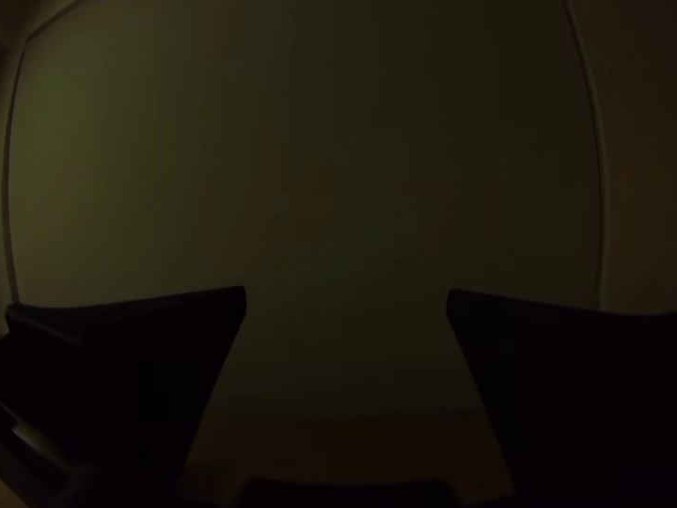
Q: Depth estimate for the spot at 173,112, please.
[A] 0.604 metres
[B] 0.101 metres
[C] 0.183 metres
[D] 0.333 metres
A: A
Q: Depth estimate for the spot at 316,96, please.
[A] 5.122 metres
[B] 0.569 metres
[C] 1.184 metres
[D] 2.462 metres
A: B
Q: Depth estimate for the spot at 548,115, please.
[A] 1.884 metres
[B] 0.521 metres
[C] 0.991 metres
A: B
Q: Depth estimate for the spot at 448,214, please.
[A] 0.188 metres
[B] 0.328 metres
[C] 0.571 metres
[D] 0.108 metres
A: C
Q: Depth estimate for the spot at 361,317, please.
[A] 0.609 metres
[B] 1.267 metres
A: A
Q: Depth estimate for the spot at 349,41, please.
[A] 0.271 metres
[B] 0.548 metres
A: B
